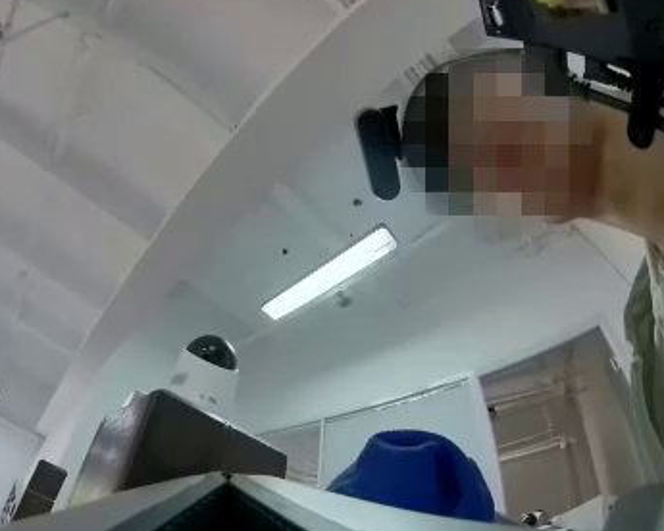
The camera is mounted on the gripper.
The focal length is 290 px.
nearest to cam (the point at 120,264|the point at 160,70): The point at 160,70
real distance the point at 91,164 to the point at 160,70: 1.13m
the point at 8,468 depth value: 2.14m
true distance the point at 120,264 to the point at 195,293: 1.09m
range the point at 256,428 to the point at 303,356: 1.00m
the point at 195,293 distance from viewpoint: 3.52m
